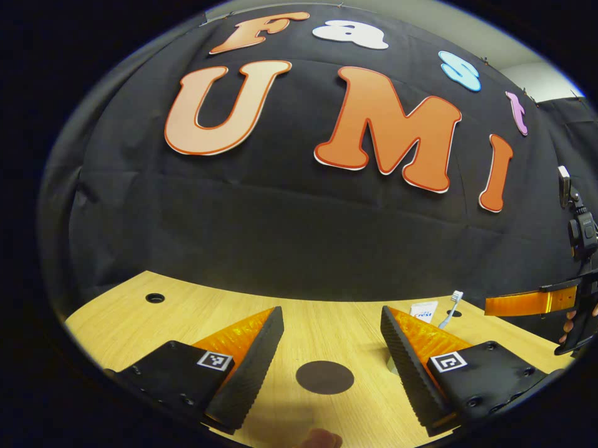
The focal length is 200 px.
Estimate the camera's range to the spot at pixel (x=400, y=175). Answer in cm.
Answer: Close to 43.2 centimeters.
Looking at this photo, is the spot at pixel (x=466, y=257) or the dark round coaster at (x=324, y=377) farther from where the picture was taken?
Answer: The spot at pixel (x=466, y=257), by depth.
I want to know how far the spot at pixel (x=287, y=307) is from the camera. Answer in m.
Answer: Close to 0.496 meters.
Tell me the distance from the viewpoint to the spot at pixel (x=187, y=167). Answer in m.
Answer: Depth: 0.419 meters.
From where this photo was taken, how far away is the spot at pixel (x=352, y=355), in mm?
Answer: It's about 305 millimeters away.
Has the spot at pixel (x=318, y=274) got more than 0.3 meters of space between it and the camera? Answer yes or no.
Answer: yes
